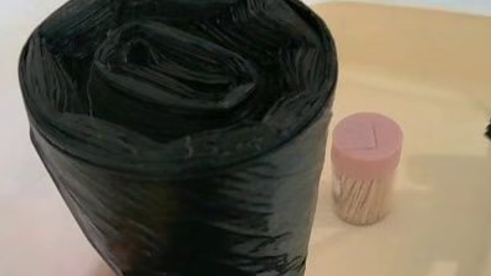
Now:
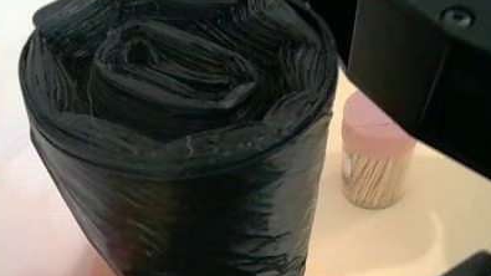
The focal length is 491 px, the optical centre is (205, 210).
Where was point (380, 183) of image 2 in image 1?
[368, 200]
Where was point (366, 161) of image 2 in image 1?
[353, 181]
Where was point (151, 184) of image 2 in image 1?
on the gripper
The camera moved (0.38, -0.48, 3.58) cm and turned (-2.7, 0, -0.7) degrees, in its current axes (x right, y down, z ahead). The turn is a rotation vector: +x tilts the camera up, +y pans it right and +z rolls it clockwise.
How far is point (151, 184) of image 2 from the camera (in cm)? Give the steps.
Same point in image 1: it moves with the camera, so can't triangulate
Estimated depth ≈ 6.9 cm
